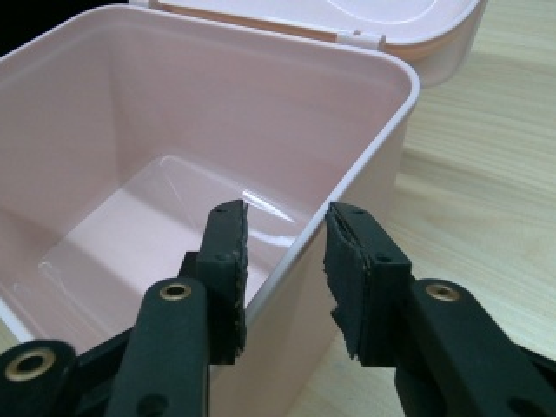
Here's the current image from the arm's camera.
What distance is pixel (178, 164) from the camera at?
30.9 cm.
the camera and pixel (127, 254) more than 61 cm apart? Yes or no?
No.
Find the distance between pixel (52, 209) and pixel (162, 223).
7.7 cm.
Is pixel (165, 127) or pixel (82, 287) the nearer one?
Pixel (82, 287).
What's the depth of pixel (162, 223) in this frame?
27.4 cm.
What distance is there between pixel (127, 254) and pixel (82, 287)?
3.6 cm.
Distance of pixel (165, 127) relative to pixel (179, 75)?
6.3 cm.
